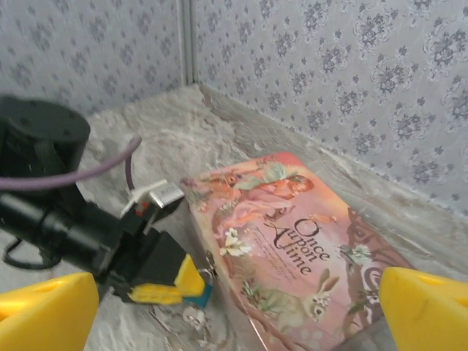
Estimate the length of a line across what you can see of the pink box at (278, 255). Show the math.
True size ≈ 18.0 cm
Opposite edges: (217, 280), (365, 221)
Size in pixels = √((365 - 217)² + (280 - 221)²) = 159 px
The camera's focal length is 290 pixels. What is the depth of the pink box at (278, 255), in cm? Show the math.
Distance from the camera = focal length × true size / size in pixels = 290 × 18.0 / 159 = 32.8 cm
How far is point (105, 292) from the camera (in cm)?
23.1
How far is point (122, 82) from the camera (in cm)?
72.4
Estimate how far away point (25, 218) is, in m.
0.212
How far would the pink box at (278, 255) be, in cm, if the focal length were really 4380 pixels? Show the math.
Distance from the camera = focal length × true size / size in pixels = 4380 × 18.0 / 159 = 495.8 cm
